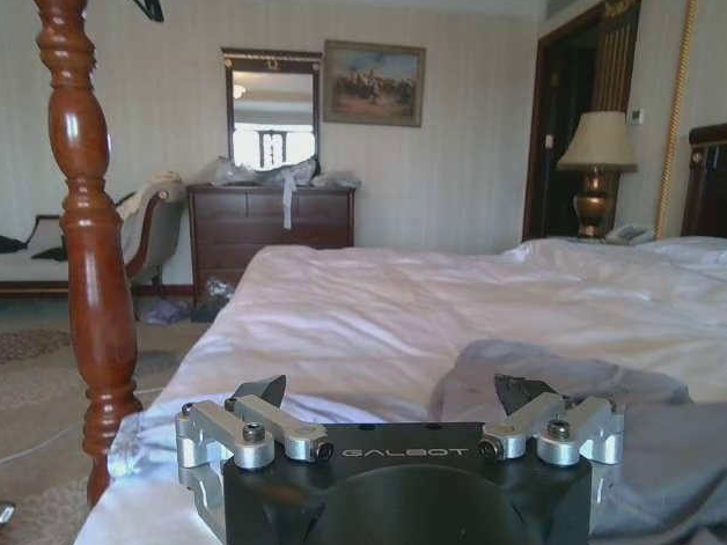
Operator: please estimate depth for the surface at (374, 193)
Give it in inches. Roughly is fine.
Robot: 152in.
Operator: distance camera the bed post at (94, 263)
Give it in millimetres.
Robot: 731mm.
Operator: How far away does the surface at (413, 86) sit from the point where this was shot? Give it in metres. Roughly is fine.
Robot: 3.74m.
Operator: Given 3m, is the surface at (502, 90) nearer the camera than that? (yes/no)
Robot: No.
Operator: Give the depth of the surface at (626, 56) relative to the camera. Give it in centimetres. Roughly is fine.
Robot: 275cm.
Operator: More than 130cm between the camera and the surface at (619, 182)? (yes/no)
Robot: Yes.
